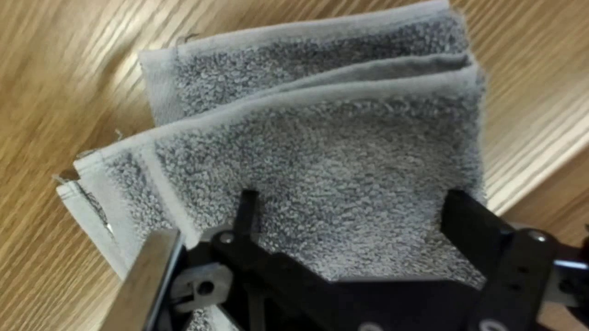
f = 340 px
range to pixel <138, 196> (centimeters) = 16.2
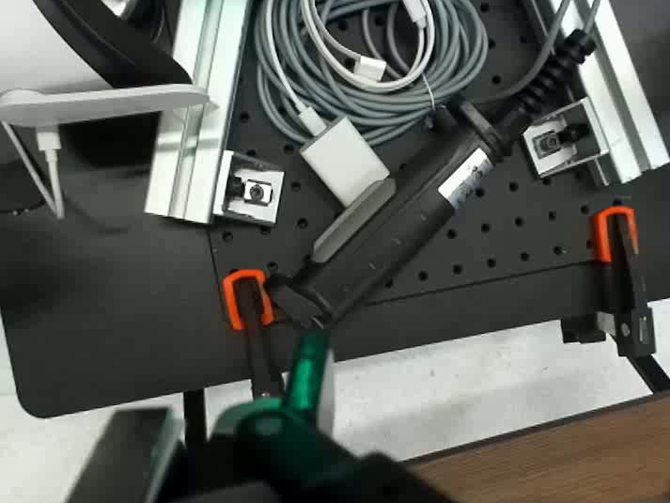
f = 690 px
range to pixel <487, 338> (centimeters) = 128.8
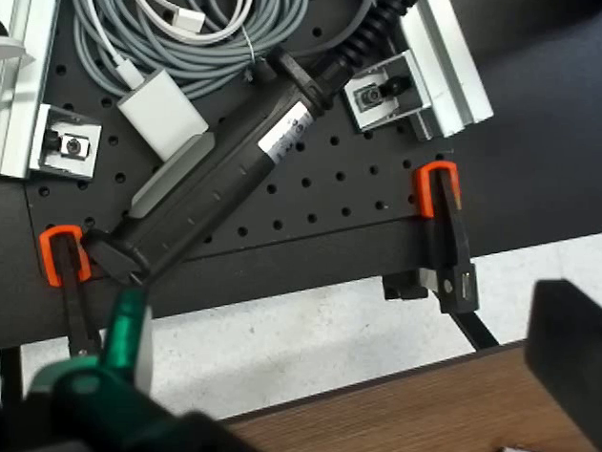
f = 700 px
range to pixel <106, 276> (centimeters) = 48.5
